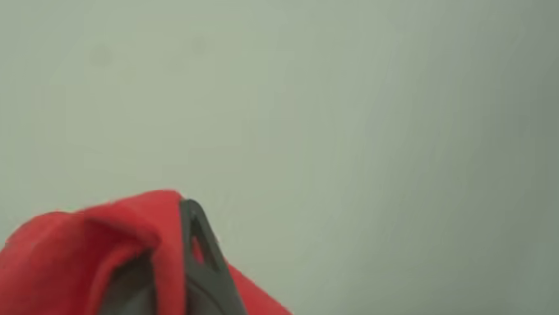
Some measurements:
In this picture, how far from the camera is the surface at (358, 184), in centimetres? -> 66.2 cm
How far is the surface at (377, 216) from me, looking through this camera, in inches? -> 27.1 in
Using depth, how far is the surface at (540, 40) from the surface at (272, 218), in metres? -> 0.474 m
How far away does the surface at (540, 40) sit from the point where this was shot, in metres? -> 0.700 m
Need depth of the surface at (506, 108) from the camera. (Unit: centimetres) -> 70.6 cm
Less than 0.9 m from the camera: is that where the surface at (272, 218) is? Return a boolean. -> true
